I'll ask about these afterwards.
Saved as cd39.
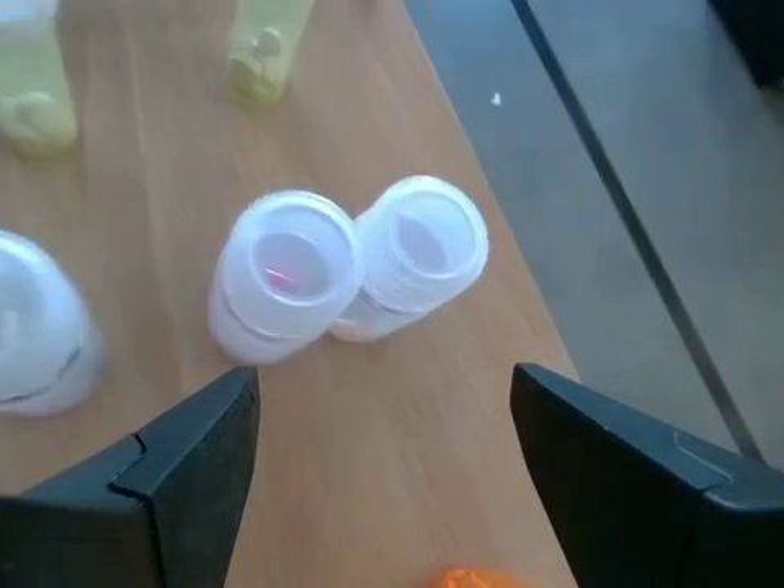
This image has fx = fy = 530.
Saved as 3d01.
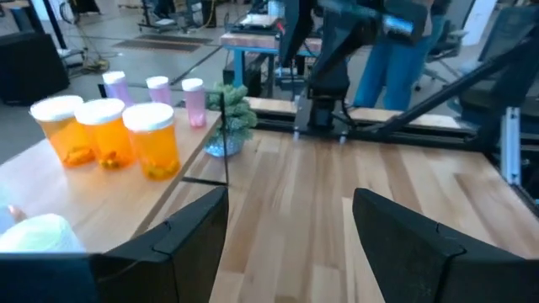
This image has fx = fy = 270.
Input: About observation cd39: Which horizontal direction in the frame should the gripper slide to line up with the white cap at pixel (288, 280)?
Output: Left
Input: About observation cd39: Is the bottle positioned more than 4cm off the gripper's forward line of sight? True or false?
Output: False
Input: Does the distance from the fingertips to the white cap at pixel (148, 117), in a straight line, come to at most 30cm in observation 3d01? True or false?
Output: True
